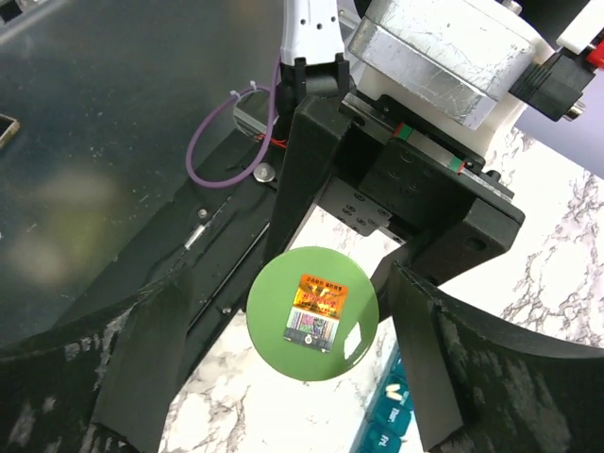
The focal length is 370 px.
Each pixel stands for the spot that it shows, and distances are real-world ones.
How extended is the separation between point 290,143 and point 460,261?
0.281 ft

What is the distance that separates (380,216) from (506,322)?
0.368ft

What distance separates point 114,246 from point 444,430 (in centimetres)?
45.1

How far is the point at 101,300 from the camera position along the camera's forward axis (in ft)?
1.404

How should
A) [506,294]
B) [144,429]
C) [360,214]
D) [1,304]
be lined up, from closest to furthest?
[144,429]
[360,214]
[1,304]
[506,294]

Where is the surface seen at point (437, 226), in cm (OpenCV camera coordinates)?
(5.8, -0.1, 16.3)

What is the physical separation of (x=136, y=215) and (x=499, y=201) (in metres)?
0.441

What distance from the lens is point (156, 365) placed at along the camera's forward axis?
11.2 cm

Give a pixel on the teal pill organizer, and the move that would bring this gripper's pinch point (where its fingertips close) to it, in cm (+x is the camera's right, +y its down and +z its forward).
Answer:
(382, 429), offset (9.1, 19.9, 25.1)

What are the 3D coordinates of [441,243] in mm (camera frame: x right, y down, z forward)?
(55, 6, 150)

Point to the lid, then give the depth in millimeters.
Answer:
(311, 312), 134 millimeters

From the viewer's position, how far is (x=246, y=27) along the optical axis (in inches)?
24.39

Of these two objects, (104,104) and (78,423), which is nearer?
(78,423)

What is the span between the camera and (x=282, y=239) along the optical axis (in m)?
0.182

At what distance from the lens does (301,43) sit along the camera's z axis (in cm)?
39.5

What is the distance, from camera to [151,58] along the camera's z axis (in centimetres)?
57.1

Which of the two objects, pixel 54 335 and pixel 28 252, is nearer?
pixel 54 335

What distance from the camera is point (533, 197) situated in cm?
57.6

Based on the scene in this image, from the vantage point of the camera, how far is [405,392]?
1.382 ft
